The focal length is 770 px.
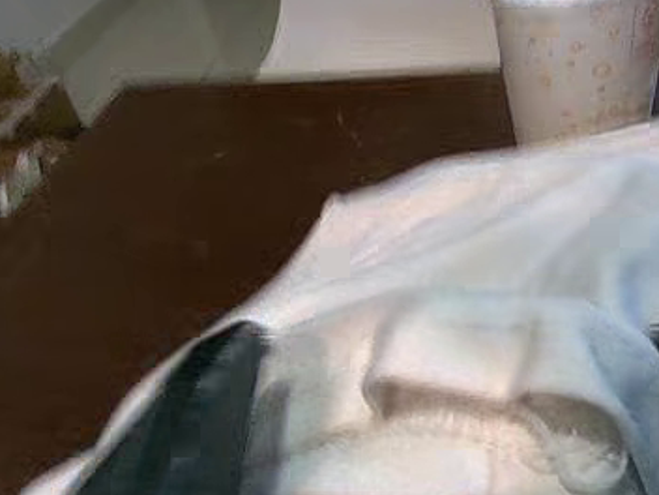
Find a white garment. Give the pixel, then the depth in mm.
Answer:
(558, 267), 134 mm

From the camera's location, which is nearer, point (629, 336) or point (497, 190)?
point (629, 336)

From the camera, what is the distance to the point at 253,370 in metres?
0.106

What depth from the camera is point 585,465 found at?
8.5cm

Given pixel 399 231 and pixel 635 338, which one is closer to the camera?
pixel 635 338

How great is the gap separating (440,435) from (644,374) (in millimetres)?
26

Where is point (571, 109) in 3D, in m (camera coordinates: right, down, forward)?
(0.102, -0.058, 0.317)

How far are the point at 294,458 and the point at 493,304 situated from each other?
0.107ft

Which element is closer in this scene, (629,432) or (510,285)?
(629,432)

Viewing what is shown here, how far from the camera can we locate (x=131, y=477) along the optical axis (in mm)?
79

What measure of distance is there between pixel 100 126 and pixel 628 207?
1.560 ft

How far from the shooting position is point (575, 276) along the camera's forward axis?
5.06 inches

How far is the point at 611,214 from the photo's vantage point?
143 mm

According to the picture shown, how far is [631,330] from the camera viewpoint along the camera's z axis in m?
0.093

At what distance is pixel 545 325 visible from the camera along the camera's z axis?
93mm

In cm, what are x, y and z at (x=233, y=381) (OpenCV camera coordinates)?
(-1.2, 1.7, 9.9)

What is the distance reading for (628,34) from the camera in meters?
0.291

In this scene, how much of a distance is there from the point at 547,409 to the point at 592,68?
9.57 inches
